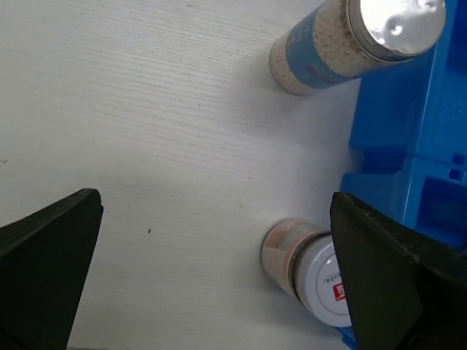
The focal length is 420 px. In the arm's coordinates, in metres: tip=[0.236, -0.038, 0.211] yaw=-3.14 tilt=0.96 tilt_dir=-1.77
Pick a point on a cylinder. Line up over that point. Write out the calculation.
Cylinder: at (382, 20)
Spot straight below the gripper: (157, 185)
Gap right in the image ≈ 0.107 m
Gap up in the image ≈ 0.095 m
Image right, in the arm's axes = (cos(yaw), sin(yaw)) = (cos(-3.14), sin(-3.14)) = (-1.000, -0.002)
Image up, in the arm's axes = (-sin(yaw), cos(yaw)) = (0.002, -1.000)
Move = gap right × image right + gap up × image up = 0.107 × (-1.000, -0.002) + 0.095 × (0.002, -1.000) = (-0.107, -0.095) m
Target = tip + move = (0.236, -0.038) + (-0.107, -0.095) = (0.129, -0.133) m
Distance to move = √((-0.107)² + (-0.095)²) = 0.143 m
Lined up already (within 0.02 m)? 0.143 ≥ 0.02, so no
